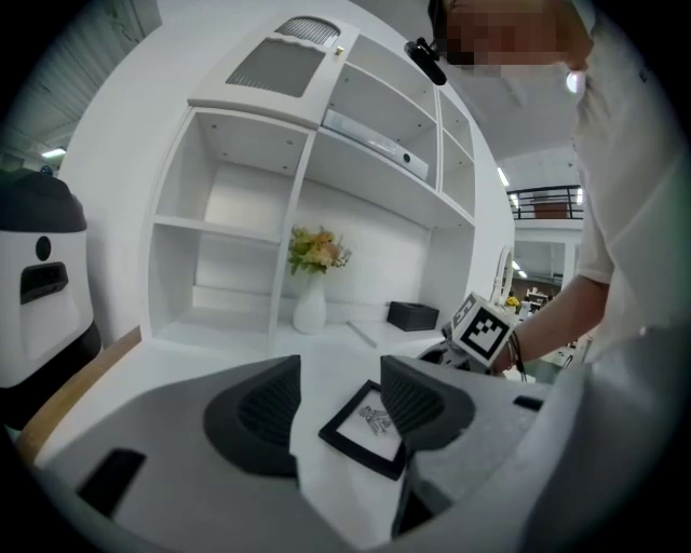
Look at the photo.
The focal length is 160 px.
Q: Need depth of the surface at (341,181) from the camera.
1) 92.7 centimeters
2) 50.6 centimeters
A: 2
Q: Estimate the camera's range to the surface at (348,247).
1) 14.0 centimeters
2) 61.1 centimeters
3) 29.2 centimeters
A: 2
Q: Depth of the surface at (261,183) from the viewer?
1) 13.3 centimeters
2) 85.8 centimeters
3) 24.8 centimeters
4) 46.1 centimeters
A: 4
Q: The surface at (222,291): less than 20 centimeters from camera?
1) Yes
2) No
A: 2
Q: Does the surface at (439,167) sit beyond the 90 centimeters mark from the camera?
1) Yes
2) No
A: 2
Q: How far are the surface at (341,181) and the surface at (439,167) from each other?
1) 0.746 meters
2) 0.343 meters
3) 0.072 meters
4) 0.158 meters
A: 2
